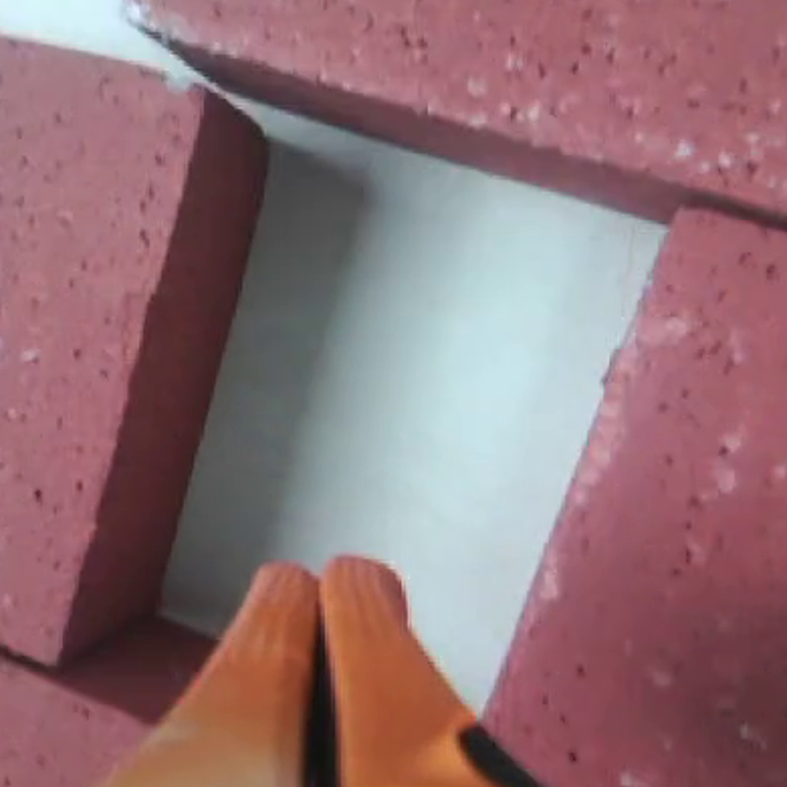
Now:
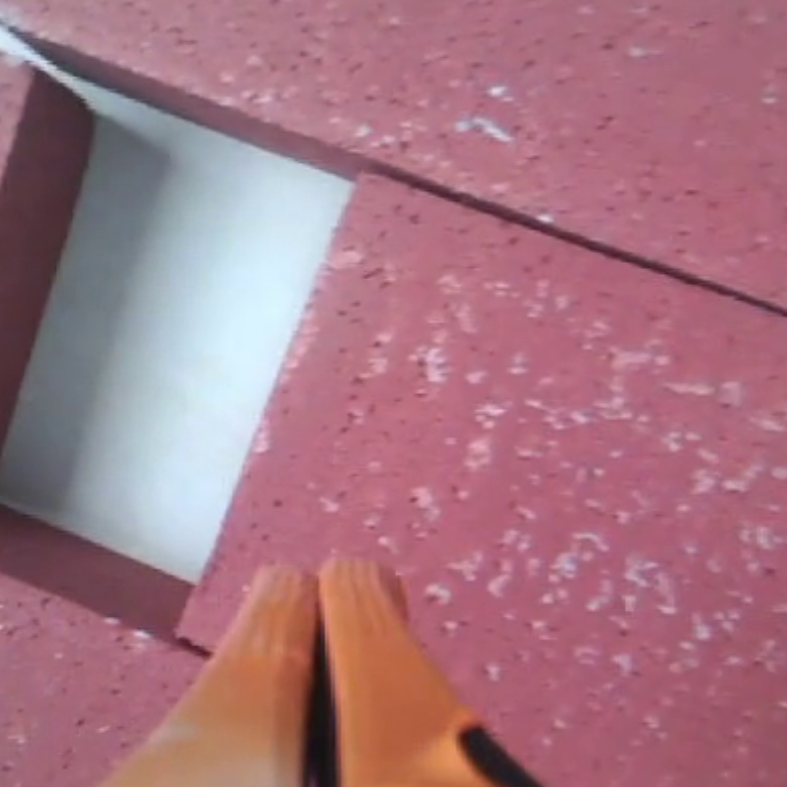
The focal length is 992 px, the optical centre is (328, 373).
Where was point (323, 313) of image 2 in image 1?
[634, 408]
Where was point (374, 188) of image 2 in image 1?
[703, 230]
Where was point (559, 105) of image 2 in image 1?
out of view
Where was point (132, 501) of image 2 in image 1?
hidden
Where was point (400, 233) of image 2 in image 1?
[750, 292]
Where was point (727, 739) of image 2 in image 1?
out of view
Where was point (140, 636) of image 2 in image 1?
out of view
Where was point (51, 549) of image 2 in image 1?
hidden
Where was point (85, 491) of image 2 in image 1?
hidden
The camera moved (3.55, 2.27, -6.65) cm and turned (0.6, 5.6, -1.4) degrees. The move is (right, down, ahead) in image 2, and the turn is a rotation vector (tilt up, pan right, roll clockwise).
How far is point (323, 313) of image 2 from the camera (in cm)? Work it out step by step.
In image 1: (634, 408)
Lens distortion: small
Corrected for the turn = (634, 408) rotated by (-0.6, -5.6, 1.4) degrees = (530, 424)
Shift in x = 530 - 323 = 207 px
Pixels from centre = 530 - 328 = 202 px
Depth = (focal length * move right - pixels from centre * move ahead) / shift = (992 * 3.55 - 202 * (-6.65)) / 207 = (3521.6 - (-1343.3)) / 207 = 4864.9 / 207 = 23.5 cm
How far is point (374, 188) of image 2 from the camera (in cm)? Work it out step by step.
In image 1: (703, 230)
Lens distortion: small
Corrected for the turn = (703, 230) rotated by (-0.6, -5.6, 1.4) degrees = (598, 253)
Shift in x = 598 - 374 = 224 px
Pixels from centre = 598 - 328 = 270 px
Depth = (focal length * move right - pixels from centre * move ahead) / shift = (992 * 3.55 - 270 * (-6.65)) / 224 = (3521.6 - (-1795.5)) / 224 = 5317.1 / 224 = 23.7 cm
